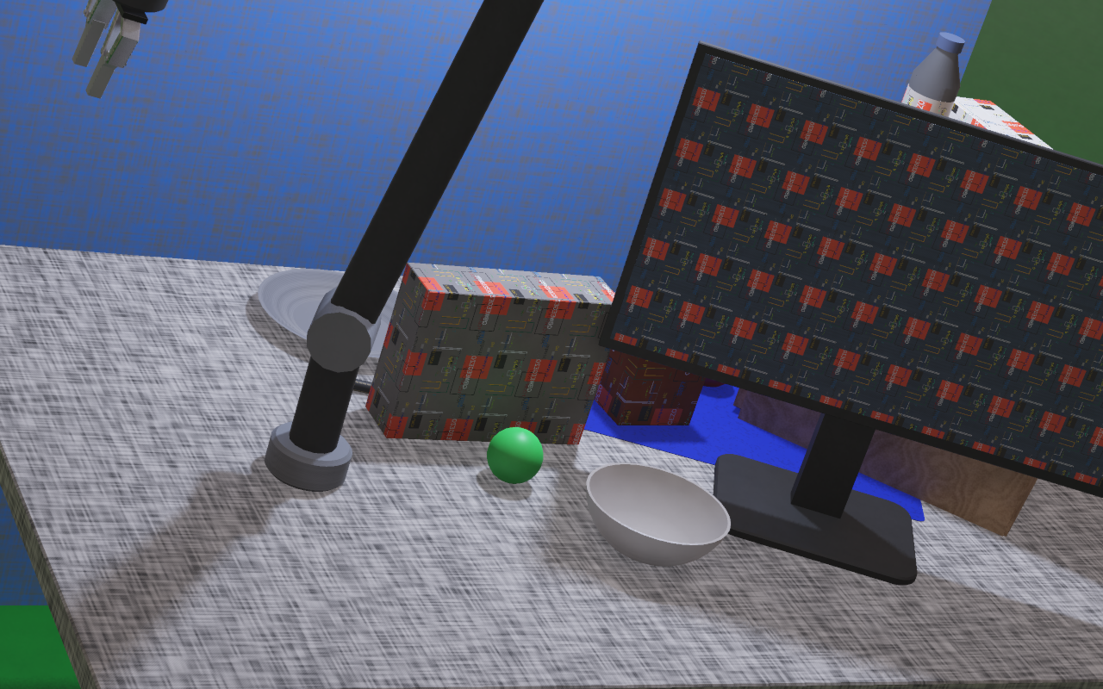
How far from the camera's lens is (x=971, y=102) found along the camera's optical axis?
2.855 meters

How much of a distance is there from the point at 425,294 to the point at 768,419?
0.511m

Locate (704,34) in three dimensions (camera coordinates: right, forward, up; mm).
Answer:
(198, 3129, 400)

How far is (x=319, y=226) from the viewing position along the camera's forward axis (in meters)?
3.044

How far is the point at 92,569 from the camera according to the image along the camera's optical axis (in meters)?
2.081

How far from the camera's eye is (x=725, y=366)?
8.136ft

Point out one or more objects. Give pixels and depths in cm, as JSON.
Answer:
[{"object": "monitor", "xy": [868, 294], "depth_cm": 243.5}, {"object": "bowl", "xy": [655, 513], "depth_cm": 243.7}]

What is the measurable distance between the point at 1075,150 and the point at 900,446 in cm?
386.8

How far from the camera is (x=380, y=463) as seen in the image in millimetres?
2394

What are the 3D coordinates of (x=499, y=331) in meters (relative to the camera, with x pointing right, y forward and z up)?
(-0.052, 2.432, 0.013)

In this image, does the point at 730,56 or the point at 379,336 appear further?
the point at 379,336

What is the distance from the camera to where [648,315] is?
2.464 m

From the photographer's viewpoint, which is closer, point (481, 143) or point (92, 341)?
point (92, 341)

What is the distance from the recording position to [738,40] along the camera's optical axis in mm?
3155

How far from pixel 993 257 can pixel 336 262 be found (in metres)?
0.981

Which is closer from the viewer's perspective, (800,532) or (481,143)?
(800,532)

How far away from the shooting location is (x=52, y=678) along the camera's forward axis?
303.5 cm

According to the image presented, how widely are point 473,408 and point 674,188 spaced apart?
30.5cm
